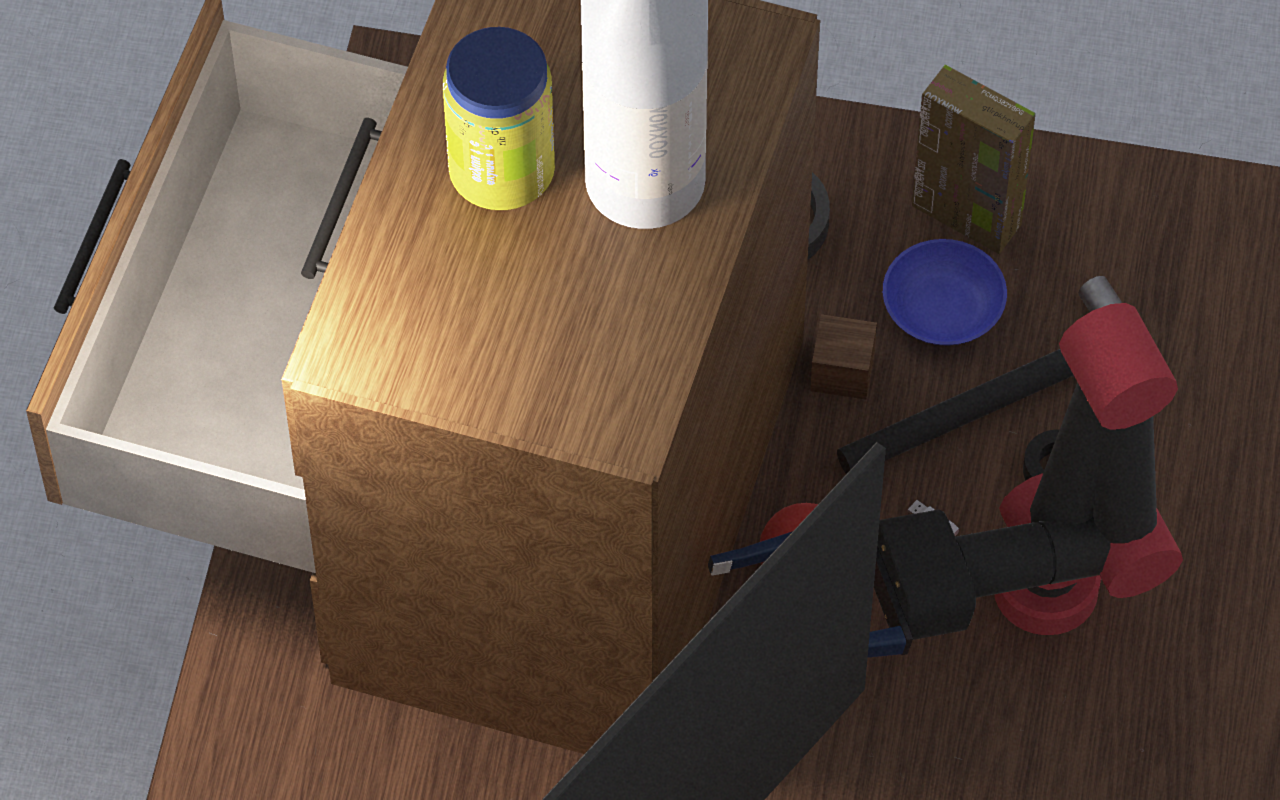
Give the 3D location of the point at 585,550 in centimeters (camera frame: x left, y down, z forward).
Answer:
(4.0, 11.0, 330.4)

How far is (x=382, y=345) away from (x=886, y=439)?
24.06 inches

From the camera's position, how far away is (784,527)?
11.903ft

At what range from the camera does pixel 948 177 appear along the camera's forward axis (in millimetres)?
3790

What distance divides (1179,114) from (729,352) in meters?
1.447

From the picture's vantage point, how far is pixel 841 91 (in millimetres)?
4728

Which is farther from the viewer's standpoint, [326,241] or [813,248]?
[813,248]

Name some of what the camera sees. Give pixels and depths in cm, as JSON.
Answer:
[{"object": "bowl", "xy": [944, 292], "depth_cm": 381.3}, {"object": "jar", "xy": [499, 118], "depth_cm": 320.6}]

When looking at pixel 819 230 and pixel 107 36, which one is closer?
pixel 819 230

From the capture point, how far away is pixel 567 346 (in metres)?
3.248

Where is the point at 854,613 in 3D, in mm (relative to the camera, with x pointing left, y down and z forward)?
(-158, 157, 3325)

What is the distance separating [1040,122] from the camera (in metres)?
4.707

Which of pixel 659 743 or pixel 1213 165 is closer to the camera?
pixel 659 743

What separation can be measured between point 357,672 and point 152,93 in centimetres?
128.3

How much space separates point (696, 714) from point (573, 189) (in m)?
0.417

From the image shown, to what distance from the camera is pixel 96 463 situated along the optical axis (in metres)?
3.456

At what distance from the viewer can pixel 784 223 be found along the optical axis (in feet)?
11.450

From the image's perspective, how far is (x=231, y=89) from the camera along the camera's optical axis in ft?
12.053
